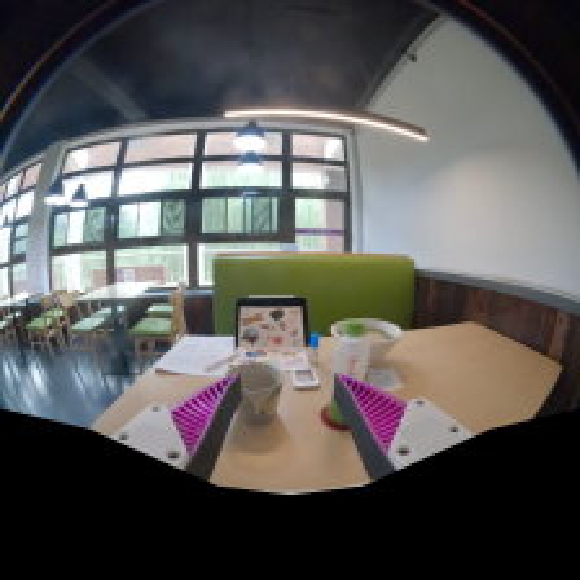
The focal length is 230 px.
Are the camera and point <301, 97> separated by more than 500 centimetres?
No.
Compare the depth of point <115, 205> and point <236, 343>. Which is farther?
Point <115, 205>.
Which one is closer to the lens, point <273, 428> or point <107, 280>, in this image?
Point <273, 428>.
